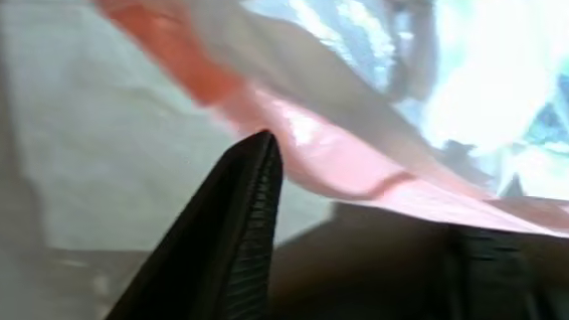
quick q: pixel 294,304 under 40 cm from the cam? (yes/no)
No.

Report the depth value at pixel 169,139. Give it in cm.
From the lens, pixel 169,139 is about 62.9 cm away.

Quick one: depth of pixel 71,256 (cm)?
Pixel 71,256 is at a depth of 74.2 cm.

I want to know how far pixel 81,62 is from the camera. Give it in cm.
Relative to the camera, pixel 81,62 sits at a depth of 56.2 cm.

Range to pixel 481,304 (cm)?
From the lens, pixel 481,304 is about 52.0 cm away.

